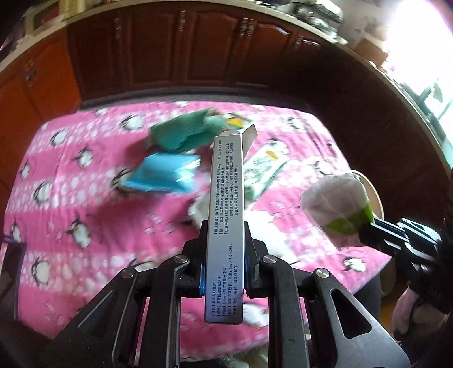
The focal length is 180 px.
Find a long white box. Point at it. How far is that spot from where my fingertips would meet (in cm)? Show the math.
Where the fingertips would meet: pixel (224, 231), depth ≈ 13.1 cm
Long white box: pixel (226, 220), depth ≈ 8.7 cm
Ahead = object depth - fingertip depth = 8.7 - 13.1 = -4.4 cm
Right of the fingertips ≈ 0.1 cm
Down from the fingertips ≈ -1.7 cm
Straight-line distance = √(ahead² + right² + down²) = √((-4.4)² + 0.1² + (-1.7)²) = 4.7 cm
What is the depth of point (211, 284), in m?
0.072
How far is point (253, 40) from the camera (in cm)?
89.1
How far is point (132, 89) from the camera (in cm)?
101.1
